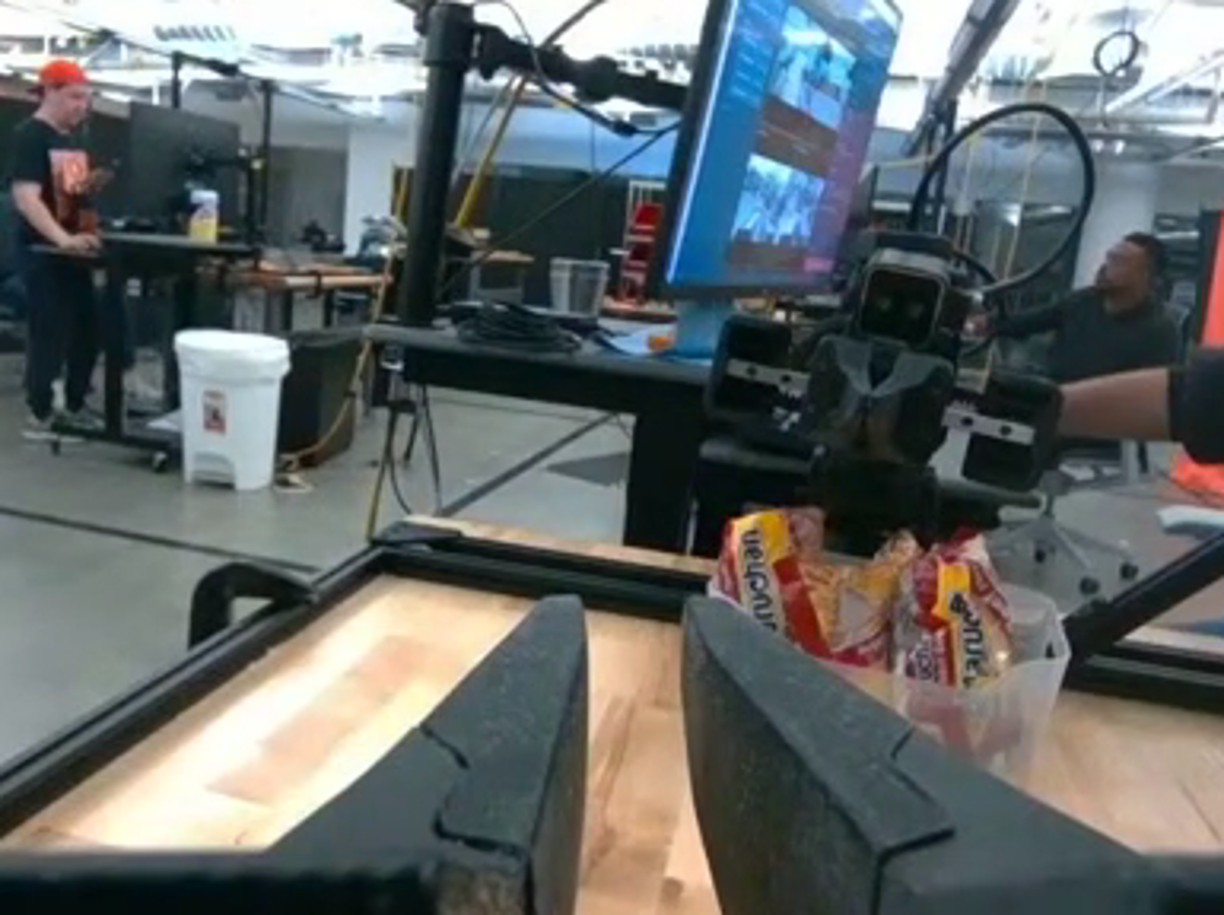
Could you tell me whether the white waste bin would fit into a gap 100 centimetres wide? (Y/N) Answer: Y.
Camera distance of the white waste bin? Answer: About 406 centimetres.
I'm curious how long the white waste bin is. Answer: About 61 centimetres.
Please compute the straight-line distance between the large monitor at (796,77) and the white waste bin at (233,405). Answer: About 328 centimetres.
